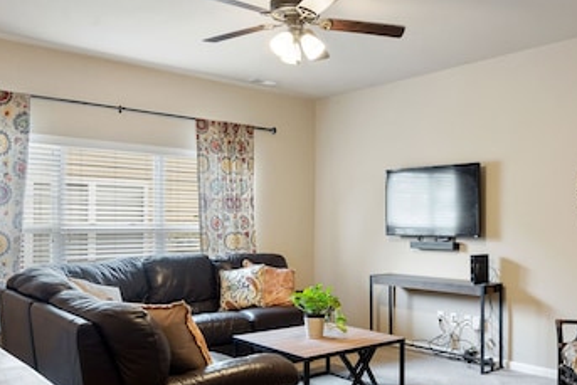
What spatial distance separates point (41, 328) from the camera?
297 cm

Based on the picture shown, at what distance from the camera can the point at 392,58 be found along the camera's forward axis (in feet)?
16.2

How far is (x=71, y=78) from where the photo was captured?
5283 millimetres

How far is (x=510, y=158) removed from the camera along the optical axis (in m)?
4.62

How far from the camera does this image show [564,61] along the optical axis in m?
4.26

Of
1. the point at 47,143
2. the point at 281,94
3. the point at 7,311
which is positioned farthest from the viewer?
the point at 281,94

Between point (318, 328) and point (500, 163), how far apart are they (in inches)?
85.0

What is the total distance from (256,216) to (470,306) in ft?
8.28

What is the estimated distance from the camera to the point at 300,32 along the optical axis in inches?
134

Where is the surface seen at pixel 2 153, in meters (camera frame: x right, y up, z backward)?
(-2.17, 0.28, -4.87)

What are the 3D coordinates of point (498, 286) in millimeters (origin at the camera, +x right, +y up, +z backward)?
(1771, -794, -4558)

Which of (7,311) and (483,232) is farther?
(483,232)

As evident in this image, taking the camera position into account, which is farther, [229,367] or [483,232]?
[483,232]

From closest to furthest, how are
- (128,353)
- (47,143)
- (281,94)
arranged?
(128,353), (47,143), (281,94)

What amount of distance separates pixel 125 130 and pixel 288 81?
163 centimetres

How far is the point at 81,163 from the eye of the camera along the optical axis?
5333 mm

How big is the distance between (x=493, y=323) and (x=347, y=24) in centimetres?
292

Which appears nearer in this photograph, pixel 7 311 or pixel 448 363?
pixel 7 311

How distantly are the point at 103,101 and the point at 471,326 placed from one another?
384 cm

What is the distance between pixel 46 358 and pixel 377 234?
3649 millimetres

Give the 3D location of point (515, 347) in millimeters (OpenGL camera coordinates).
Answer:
(1912, -1308, -4512)

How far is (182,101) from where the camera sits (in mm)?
5884

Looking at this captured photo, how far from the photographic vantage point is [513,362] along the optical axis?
14.8 ft
